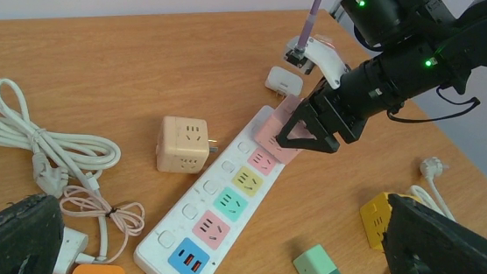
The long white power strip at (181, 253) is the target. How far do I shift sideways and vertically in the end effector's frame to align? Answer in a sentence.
Move the gripper 42 millimeters to the left and 236 millimeters down.
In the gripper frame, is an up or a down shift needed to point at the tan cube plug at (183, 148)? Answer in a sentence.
To aim directly at the tan cube plug at (183, 148), the end effector must shift, in its own frame, down.
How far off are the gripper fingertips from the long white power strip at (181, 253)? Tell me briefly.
298 millimeters, roughly.
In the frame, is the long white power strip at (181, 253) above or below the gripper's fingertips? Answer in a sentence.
In the frame, the long white power strip at (181, 253) is below the gripper's fingertips.
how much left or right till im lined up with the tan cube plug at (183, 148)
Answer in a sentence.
It's 48 millimeters to the left.
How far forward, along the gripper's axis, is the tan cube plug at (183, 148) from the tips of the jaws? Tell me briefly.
About 273 millimeters along the axis.
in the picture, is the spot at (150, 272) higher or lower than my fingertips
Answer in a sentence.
The spot at (150, 272) is lower in the picture.
